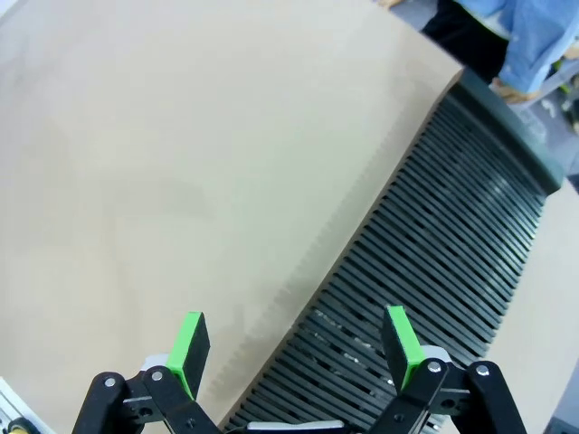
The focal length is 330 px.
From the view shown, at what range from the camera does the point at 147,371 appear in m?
0.098

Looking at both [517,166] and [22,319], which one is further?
[517,166]

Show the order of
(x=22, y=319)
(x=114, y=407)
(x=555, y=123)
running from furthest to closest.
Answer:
(x=555, y=123) > (x=22, y=319) > (x=114, y=407)

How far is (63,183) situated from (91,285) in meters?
0.097

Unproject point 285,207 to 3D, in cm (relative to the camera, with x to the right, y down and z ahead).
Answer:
(-0.4, -1.3, 27.5)

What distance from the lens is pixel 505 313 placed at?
273 millimetres

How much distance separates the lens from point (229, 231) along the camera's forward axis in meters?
0.265

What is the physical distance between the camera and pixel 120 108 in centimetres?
26.5

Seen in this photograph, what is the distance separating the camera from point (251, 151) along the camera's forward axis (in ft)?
0.911

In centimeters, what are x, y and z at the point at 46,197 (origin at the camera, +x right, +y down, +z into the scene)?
(-22.5, -2.4, 24.3)

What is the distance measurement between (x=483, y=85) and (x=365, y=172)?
168 millimetres

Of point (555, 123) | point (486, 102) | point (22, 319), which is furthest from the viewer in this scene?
point (555, 123)

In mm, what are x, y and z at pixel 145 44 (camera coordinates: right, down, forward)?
(-148, -183, 278)

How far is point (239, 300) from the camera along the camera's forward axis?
0.258m

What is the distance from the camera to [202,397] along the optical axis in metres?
0.241

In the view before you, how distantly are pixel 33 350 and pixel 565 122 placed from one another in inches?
88.51

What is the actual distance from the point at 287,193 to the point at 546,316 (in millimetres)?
338

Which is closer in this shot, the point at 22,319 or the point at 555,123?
the point at 22,319

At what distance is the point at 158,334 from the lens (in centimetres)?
24.4

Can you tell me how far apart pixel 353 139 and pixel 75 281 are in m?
0.281

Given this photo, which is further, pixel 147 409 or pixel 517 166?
pixel 517 166

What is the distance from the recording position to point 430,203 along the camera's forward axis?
0.274 m

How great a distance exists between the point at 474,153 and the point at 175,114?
11.54 inches
